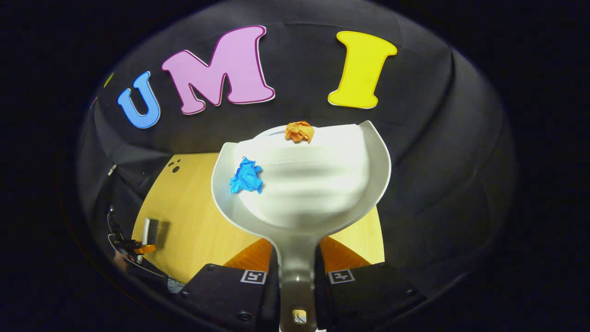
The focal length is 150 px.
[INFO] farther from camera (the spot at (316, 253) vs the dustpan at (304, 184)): The dustpan at (304, 184)
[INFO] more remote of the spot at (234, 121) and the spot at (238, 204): The spot at (234, 121)
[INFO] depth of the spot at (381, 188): 4 in
